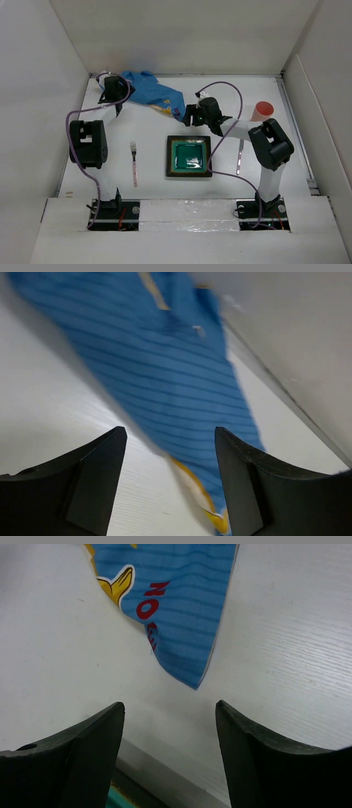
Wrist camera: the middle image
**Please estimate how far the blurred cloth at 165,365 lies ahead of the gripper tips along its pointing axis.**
123 millimetres from the fingertips.

